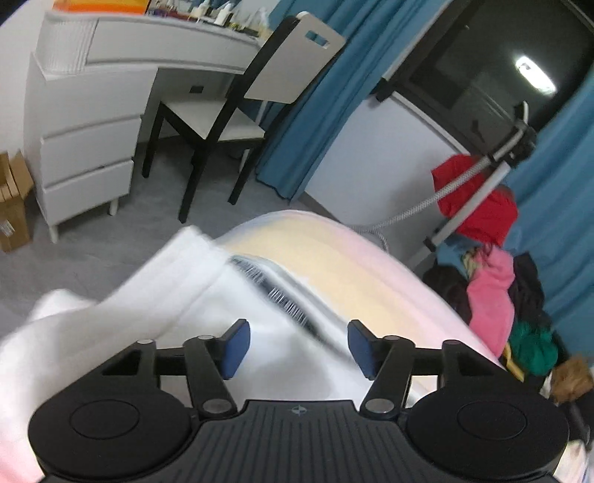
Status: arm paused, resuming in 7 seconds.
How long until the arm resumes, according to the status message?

The arm resumes in 7 seconds.

What's the z-distance of the bed at (356, 260) from the camera? Use metres. Format: JSON

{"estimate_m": 0.368}

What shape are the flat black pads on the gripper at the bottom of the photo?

They are round, like discs.

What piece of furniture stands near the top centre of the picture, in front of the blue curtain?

A chair

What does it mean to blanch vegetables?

Boil briefly, then cool in ice water

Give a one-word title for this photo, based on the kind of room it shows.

Bedroom

